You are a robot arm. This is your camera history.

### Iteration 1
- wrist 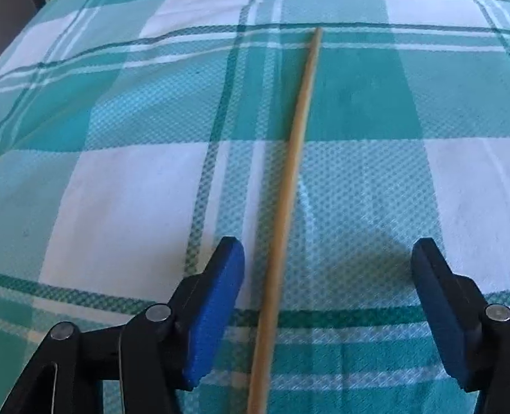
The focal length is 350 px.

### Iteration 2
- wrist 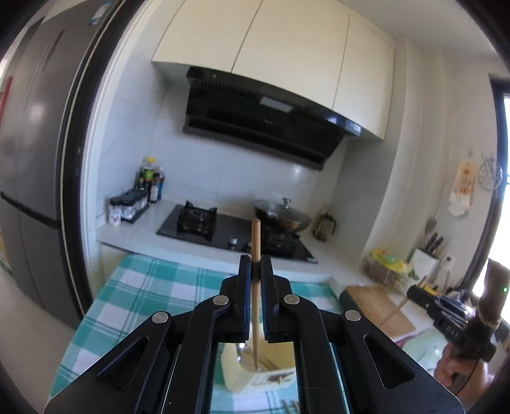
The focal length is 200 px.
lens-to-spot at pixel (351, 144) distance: 118 cm
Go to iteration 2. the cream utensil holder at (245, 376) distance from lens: 25 cm
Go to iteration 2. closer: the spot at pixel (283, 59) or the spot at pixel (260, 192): the spot at pixel (283, 59)
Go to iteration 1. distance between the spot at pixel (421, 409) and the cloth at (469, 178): 10 cm
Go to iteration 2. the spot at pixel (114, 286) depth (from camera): 45 cm
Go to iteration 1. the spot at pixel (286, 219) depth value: 13 cm
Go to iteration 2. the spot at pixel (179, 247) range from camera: 70 cm
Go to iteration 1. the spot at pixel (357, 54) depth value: 18 cm
